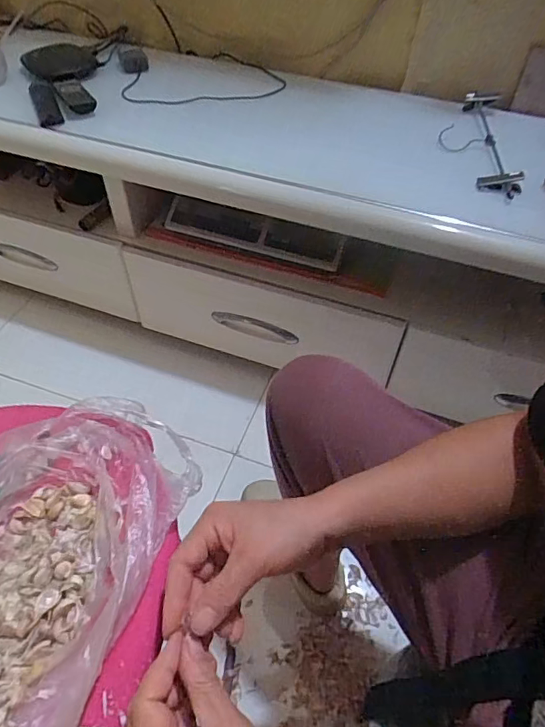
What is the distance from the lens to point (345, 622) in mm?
734

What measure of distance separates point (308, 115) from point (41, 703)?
1.096 m

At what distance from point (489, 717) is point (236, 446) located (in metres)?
0.628

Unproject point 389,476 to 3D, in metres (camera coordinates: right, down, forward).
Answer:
(0.087, 0.084, 0.366)

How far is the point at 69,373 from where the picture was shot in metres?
1.007

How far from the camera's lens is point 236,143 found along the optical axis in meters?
1.087

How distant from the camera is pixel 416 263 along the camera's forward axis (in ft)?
2.384

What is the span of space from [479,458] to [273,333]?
58.5 cm

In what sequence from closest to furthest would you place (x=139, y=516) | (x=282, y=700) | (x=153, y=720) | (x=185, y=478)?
(x=153, y=720)
(x=139, y=516)
(x=185, y=478)
(x=282, y=700)

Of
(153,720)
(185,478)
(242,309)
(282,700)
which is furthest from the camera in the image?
(242,309)

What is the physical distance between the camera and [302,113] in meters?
1.054

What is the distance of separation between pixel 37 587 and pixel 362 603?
55.4 cm

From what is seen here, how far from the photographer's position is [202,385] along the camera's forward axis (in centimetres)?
101.7

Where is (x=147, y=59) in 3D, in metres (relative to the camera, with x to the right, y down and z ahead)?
(-0.257, -0.628, 1.016)

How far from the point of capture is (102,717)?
0.303m

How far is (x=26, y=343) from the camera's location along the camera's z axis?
1059 millimetres

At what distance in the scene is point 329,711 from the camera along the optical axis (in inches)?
25.99

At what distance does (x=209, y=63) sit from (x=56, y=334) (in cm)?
67.2

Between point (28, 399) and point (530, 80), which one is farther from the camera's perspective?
point (28, 399)

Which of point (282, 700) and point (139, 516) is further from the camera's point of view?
point (282, 700)

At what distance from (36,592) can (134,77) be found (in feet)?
3.143

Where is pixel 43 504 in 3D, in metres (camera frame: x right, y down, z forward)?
(-0.174, 0.107, 0.374)

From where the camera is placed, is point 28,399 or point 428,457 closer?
point 428,457
